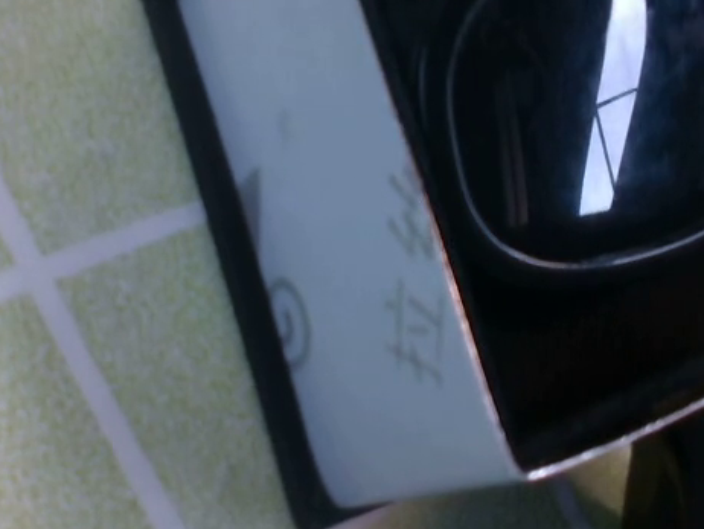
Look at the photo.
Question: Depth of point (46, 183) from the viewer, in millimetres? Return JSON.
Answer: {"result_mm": 109}

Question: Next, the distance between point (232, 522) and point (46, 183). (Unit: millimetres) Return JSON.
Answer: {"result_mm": 45}

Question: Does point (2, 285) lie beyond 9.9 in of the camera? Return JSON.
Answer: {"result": false}

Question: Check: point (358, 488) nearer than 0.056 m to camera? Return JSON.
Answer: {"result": false}

